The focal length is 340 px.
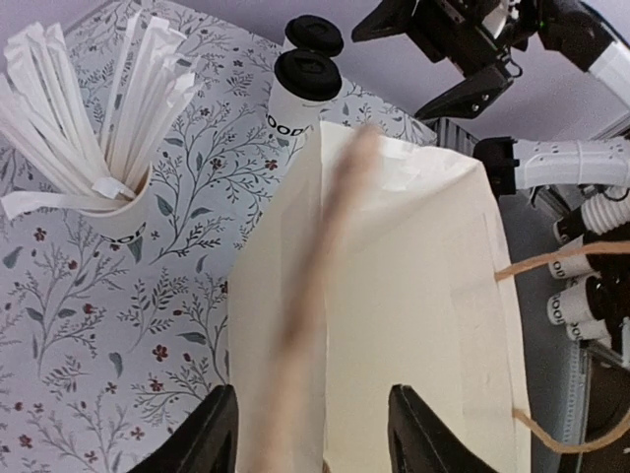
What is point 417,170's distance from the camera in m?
0.180

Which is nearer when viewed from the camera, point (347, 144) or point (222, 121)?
point (347, 144)

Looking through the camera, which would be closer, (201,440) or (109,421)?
(201,440)

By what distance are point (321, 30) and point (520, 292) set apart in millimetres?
566

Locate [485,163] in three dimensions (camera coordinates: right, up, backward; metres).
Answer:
(0.255, 0.101, -0.442)

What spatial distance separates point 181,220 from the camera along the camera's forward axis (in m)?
0.376

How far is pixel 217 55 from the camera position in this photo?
1.624 ft

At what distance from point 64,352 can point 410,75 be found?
702 millimetres

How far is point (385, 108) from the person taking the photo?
1.929ft

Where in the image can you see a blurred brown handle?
(315,296)

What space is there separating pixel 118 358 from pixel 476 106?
427mm

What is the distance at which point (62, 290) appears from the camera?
0.295 m

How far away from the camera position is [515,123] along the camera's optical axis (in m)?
0.598

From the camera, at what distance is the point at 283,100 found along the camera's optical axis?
15.59 inches

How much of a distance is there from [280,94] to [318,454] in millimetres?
384

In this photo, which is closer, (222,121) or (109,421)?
(109,421)

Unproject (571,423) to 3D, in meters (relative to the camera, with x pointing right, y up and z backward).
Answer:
(0.548, -0.404, -0.482)

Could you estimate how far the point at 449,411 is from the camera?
171 mm
